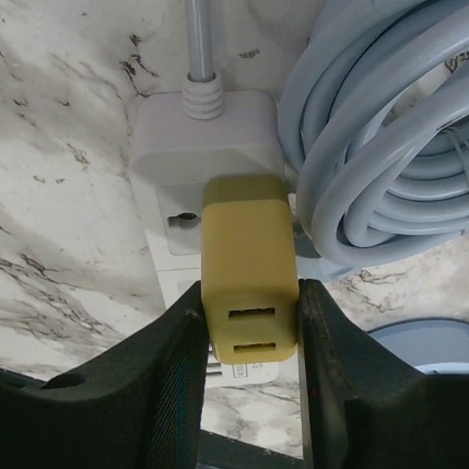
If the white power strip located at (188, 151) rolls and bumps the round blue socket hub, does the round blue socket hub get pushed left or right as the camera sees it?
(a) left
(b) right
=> b
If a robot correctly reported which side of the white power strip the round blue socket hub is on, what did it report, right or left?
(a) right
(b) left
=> a
